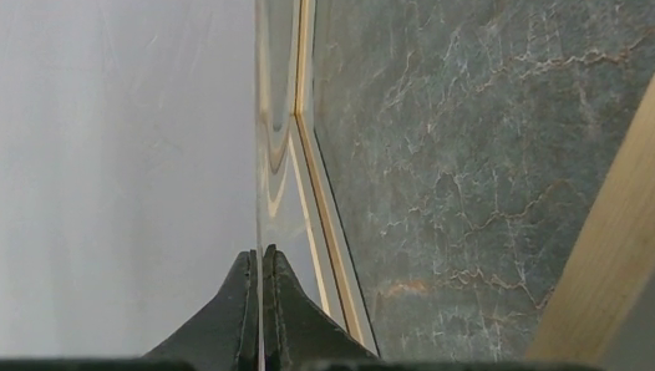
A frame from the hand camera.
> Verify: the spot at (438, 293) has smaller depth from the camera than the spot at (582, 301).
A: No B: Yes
A
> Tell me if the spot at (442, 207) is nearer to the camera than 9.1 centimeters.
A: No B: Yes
A
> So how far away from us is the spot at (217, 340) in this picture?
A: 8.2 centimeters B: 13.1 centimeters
A
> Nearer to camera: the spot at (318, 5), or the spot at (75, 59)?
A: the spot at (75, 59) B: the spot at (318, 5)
B
